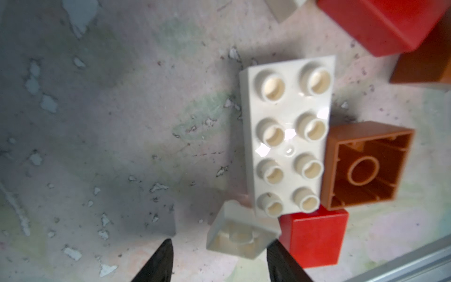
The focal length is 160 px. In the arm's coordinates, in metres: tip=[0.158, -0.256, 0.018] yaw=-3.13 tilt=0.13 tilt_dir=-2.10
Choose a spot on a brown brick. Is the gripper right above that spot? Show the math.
Brown brick: pixel (366, 166)
Spot straight below the gripper: (217, 230)
Offset right in the image: about 0.066 m
Offset up in the image: about 0.051 m
Image right, in the arm's axes = (cos(yaw), sin(yaw)) = (cos(-3.13), sin(-3.13)) = (-1.000, -0.012)
Image up, in the arm's axes = (-sin(yaw), cos(yaw)) = (0.012, -1.000)
Move = offset right * image right + offset up * image up = 0.066 * (-1.000, -0.012) + 0.051 * (0.012, -1.000) = (-0.065, -0.052) m
Target = tip + move = (0.158, -0.256) + (-0.065, -0.052) = (0.093, -0.308) m
Distance to move = sqrt((-0.065)^2 + (-0.052)^2) = 0.083 m
Lined up (within 0.02 m)? 0.083 >= 0.02, so no
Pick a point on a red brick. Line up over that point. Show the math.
Red brick: pixel (315, 239)
Spot straight below the gripper: (217, 230)
Offset right in the image: about 0.054 m
Offset up in the image: about 0.007 m, after correcting for the viewing angle (in raw pixels, the point is below the landing spot)
Image right, in the arm's axes = (cos(yaw), sin(yaw)) = (cos(-3.13), sin(-3.13)) = (-1.000, -0.012)
Image up, in the arm's axes = (-sin(yaw), cos(yaw)) = (0.012, -1.000)
Move = offset right * image right + offset up * image up = 0.054 * (-1.000, -0.012) + 0.007 * (0.012, -1.000) = (-0.054, -0.008) m
Target = tip + move = (0.158, -0.256) + (-0.054, -0.008) = (0.104, -0.264) m
Distance to move = sqrt((-0.054)^2 + (-0.008)^2) = 0.055 m
Already lined up (within 0.02 m)? 0.055 >= 0.02, so no
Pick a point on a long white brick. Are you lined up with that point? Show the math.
Long white brick: pixel (288, 131)
Spot straight below the gripper: (217, 230)
Offset right in the image: about 0.027 m
Offset up in the image: about 0.067 m
Image right, in the arm's axes = (cos(yaw), sin(yaw)) = (cos(-3.13), sin(-3.13)) = (-1.000, -0.012)
Image up, in the arm's axes = (-sin(yaw), cos(yaw)) = (0.012, -1.000)
Move = offset right * image right + offset up * image up = 0.027 * (-1.000, -0.012) + 0.067 * (0.012, -1.000) = (-0.026, -0.067) m
Target = tip + move = (0.158, -0.256) + (-0.026, -0.067) = (0.132, -0.323) m
Distance to move = sqrt((-0.026)^2 + (-0.067)^2) = 0.072 m
Lined up (within 0.02 m)? 0.072 >= 0.02, so no
